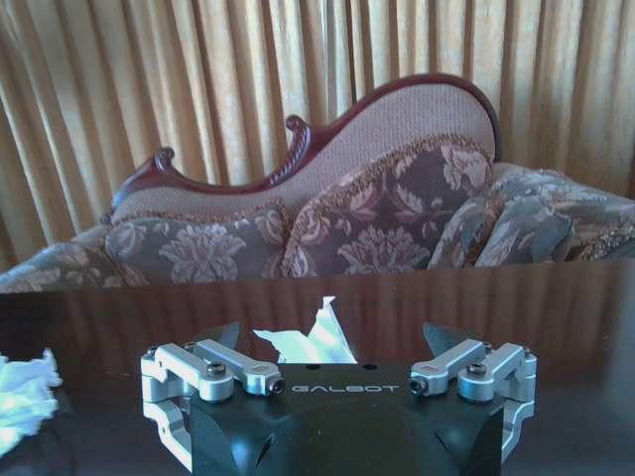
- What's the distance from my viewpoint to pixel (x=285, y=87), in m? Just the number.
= 2.01
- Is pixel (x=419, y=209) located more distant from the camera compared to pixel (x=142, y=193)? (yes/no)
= no
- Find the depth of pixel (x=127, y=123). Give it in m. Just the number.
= 2.13
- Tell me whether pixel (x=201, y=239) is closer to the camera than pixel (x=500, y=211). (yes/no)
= no
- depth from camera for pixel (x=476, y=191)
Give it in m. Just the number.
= 1.29
